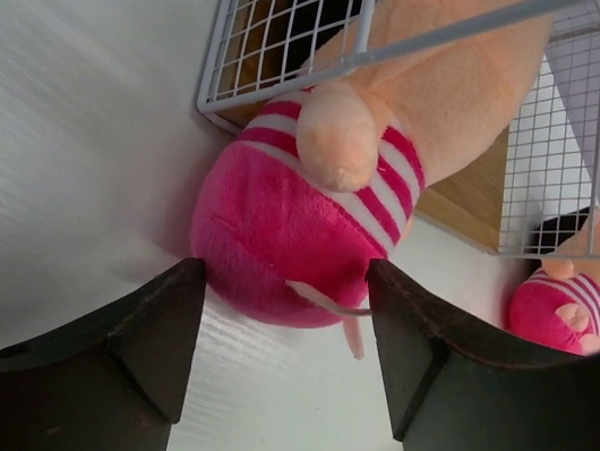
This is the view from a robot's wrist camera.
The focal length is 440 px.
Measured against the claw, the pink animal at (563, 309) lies right.
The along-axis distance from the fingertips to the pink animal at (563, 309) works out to 9.2 centimetres.
